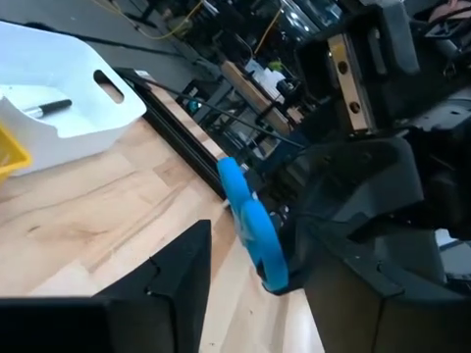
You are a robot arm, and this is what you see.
I need to line up with the yellow tray seen at (4, 156). How far sideways? In millimetres, please.
left by 199
How much distance separates the camera from the yellow tray seen at (4, 156)? In millimetres, please. Number only.
263
